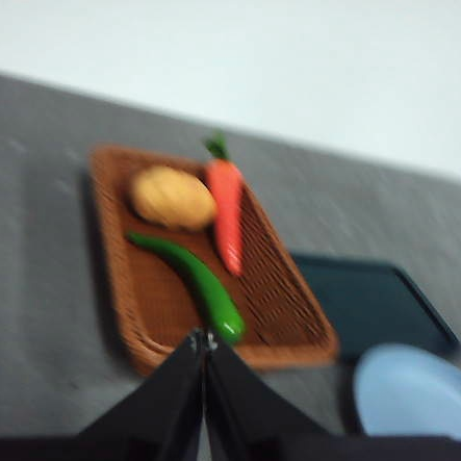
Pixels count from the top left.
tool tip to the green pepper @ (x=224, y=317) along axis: 25.1 centimeters.
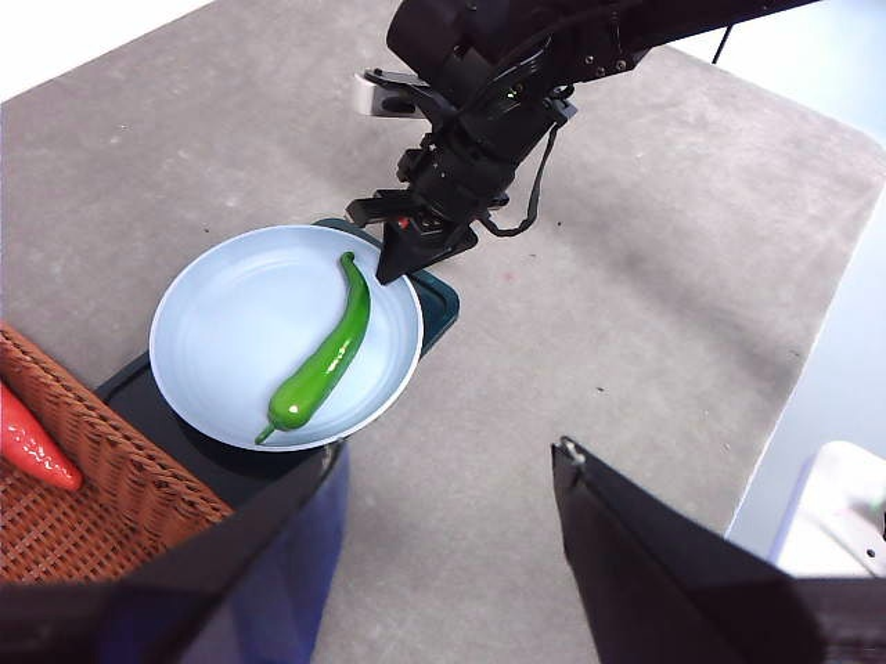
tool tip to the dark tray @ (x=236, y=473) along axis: 26.3 centimeters.
